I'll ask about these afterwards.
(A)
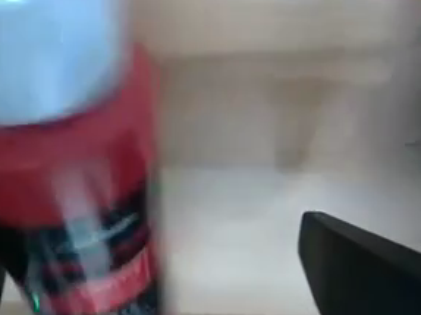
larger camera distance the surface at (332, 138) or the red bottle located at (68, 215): The surface at (332, 138).
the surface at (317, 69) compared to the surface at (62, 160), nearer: The surface at (62, 160).
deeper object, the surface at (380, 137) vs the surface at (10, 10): The surface at (380, 137).
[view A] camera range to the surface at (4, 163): 6.7 cm.
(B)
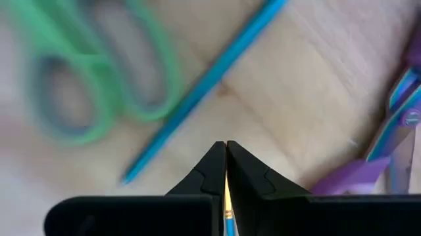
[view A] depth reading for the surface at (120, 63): 7.6 cm.
